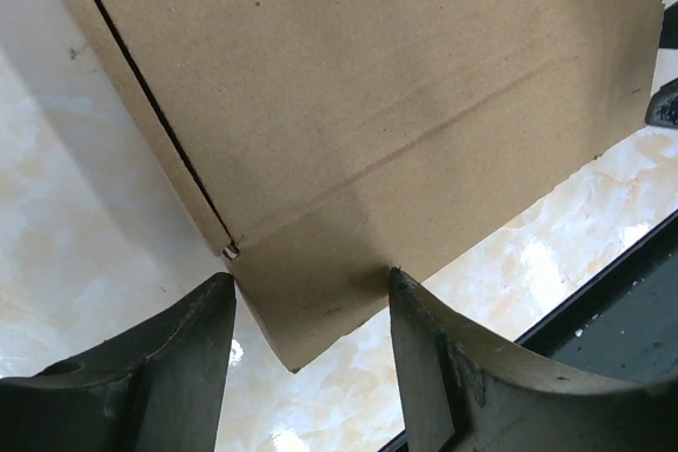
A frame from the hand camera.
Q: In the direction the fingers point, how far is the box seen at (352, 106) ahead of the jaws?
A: 0.023 m
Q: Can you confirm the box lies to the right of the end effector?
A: Yes
